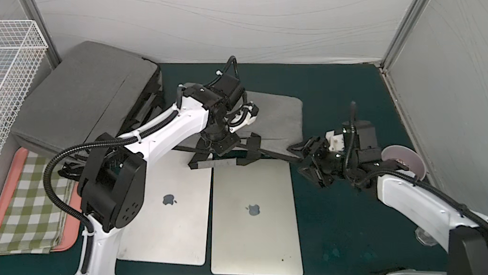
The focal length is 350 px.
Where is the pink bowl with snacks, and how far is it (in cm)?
(400, 151), 95.9 cm
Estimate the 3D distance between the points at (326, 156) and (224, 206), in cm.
29.1
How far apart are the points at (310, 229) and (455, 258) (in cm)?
42.7
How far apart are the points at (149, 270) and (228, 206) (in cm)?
24.3
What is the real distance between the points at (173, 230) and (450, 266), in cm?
58.1
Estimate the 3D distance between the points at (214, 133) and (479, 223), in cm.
48.4
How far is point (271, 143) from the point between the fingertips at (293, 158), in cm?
6.7
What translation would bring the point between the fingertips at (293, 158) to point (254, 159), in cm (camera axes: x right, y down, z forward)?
-9.7, 0.6, 2.6
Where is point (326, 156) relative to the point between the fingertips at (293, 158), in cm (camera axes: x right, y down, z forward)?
5.1, -2.2, -10.0
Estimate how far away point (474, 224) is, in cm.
46.8
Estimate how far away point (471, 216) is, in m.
0.484
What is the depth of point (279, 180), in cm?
94.6
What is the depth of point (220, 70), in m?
0.777
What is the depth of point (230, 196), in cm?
92.0
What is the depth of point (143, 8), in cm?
108.6
